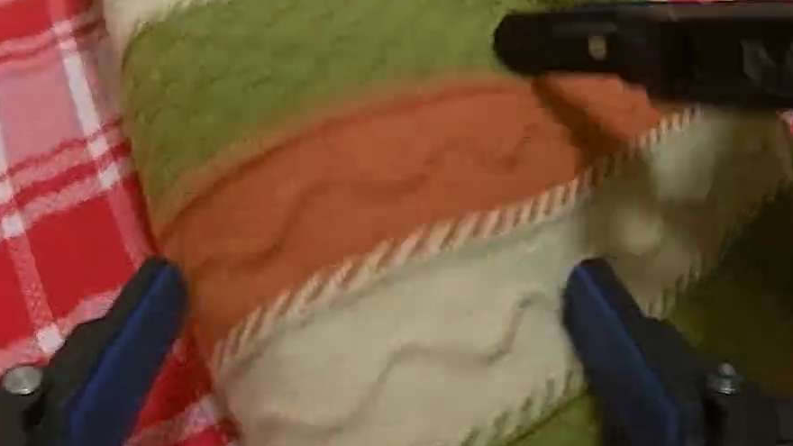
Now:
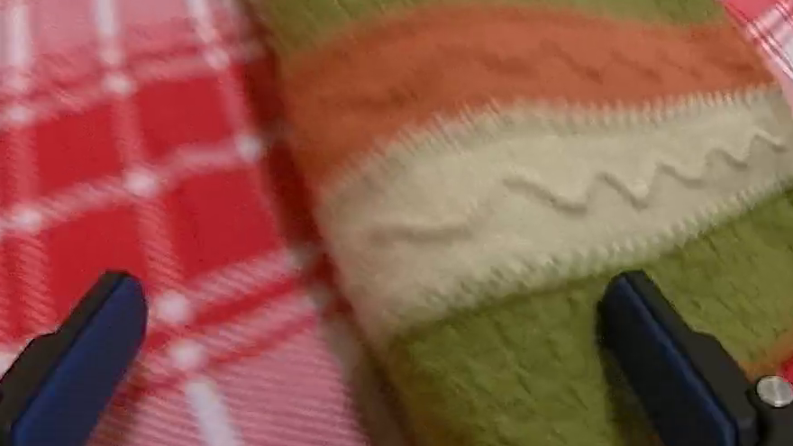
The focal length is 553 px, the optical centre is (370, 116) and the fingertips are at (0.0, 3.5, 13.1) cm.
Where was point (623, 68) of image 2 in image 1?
[542, 141]
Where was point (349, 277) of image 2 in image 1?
out of view
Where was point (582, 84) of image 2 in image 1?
[492, 180]
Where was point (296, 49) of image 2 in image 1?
[164, 190]
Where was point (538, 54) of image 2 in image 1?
[433, 155]
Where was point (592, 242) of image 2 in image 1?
[518, 392]
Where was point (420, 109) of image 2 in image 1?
[290, 271]
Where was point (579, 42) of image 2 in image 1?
[486, 120]
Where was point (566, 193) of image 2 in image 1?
[480, 338]
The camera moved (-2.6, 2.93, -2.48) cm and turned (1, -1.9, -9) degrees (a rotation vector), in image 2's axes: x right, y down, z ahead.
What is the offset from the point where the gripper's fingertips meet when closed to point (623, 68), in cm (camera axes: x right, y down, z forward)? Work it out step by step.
Same point in image 1: (542, 141)
Lens distortion: large, but it has little effect on this depth
With the camera's turn undone = (542, 141) rotated by (-1, 1.9, 9) degrees = (556, 179)
Disparity in y = 179 − 68 = 111 px
Pixels from centre = 179 − 116 = 63 px
Depth = (focal length × move down − pixels from centre × move ahead) ÷ disparity = (553 × 2.93 − 63 × (-2.48)) ÷ 111 = (1620.29 − (-156.24)) ÷ 111 = 1776.53 ÷ 111 = 16.0 cm
Right of the camera ≈ 7.9 cm
Down from the camera ≈ -1.5 cm
Offset = (right, down, depth) − fingertips = (7.9, -1.5, 16.0) − (0.0, 3.5, 13.1) = (7.9, -5.0, 2.9) cm
Would closing now pinch that exact spot? no
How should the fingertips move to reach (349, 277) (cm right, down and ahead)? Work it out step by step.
Same point in image 1: out of view, so can't triangulate
Depth ≈ 12.5 cm
Right of the camera ≈ -0.5 cm
Down from the camera ≈ 3.8 cm
Offset = (right, down, depth) − fingertips = (-0.5, 3.8, 12.5) − (0.0, 3.5, 13.1) = (-0.5, 0.3, -0.6) cm
Would closing now pinch that exact spot? yes
